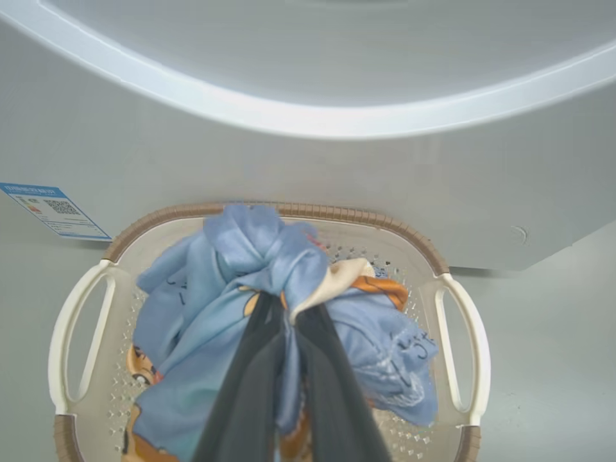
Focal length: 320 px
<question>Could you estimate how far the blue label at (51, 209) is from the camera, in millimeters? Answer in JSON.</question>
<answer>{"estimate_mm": 284}</answer>
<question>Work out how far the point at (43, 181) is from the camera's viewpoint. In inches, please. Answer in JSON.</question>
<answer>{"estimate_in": 9.6}</answer>
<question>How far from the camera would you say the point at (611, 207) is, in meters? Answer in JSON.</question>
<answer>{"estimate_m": 0.284}</answer>
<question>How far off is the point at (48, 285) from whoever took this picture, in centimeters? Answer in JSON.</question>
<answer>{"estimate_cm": 35.1}</answer>
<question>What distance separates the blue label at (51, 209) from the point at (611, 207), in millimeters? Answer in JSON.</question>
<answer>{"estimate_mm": 516}</answer>
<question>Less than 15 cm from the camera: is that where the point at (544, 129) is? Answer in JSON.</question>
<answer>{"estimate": false}</answer>
